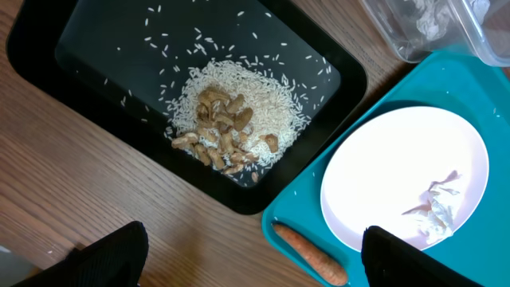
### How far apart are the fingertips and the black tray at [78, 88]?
I estimate 259 mm.

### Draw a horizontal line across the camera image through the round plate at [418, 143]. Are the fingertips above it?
No.

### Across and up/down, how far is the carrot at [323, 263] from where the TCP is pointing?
You'd go 83 mm right and 199 mm down.

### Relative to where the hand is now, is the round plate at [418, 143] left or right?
right

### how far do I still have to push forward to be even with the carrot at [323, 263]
Roughly 150 mm ahead of the tips.

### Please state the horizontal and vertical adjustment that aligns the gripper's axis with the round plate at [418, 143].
Go 182 mm right and 54 mm down.

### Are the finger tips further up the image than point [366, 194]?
No.

